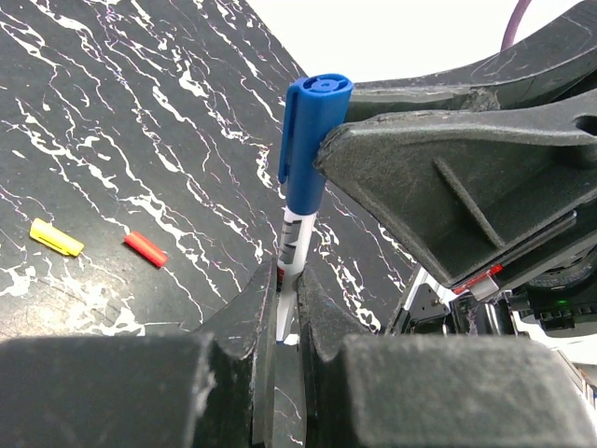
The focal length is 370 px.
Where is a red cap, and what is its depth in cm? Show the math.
Position in the image: (146, 249)
Endpoints: (128, 235), (165, 263)
Apparent size = sqrt((165 - 128)^2 + (263 - 235)^2) = 46 px
Actual size ≈ 4.2 cm
Depth = focal length * actual size / apparent size = 370 * 4.2 / 46 = 33.8 cm
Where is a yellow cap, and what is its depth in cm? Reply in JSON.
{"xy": [56, 237], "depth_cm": 29.7}
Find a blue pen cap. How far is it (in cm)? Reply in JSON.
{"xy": [308, 140], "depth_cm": 9.1}
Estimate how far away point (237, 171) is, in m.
0.45
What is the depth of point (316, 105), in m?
0.08
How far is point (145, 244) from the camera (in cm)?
33.8
